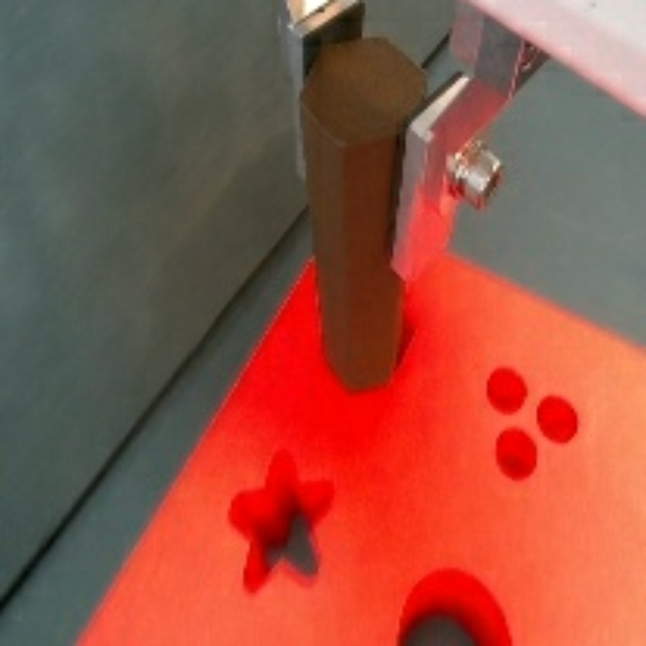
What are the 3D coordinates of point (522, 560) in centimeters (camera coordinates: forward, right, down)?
(16.4, 6.8, 6.0)

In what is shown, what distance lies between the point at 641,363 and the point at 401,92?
14.3 cm

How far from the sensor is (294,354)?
0.210m

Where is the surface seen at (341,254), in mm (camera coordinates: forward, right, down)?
(136, 5, -14)

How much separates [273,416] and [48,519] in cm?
12.2

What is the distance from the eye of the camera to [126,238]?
0.252 m

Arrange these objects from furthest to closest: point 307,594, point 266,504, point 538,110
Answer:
point 538,110
point 266,504
point 307,594

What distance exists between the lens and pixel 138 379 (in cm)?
25.5

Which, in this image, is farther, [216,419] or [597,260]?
[597,260]

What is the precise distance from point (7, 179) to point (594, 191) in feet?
1.063

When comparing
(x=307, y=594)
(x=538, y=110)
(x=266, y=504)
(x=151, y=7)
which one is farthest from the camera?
(x=538, y=110)

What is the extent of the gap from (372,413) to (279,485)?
4.3 cm

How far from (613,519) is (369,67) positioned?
0.461 feet

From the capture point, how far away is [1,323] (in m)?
0.224

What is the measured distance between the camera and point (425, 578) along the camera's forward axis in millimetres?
167

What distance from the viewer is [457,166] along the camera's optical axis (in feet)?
0.356

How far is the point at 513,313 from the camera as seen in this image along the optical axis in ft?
0.677

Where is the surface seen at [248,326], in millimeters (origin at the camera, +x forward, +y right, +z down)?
(281, -42, 1)

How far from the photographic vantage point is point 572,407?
0.609 ft

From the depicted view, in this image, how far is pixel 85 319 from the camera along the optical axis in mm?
242

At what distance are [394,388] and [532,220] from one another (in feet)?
0.503

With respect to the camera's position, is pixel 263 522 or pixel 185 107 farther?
pixel 185 107
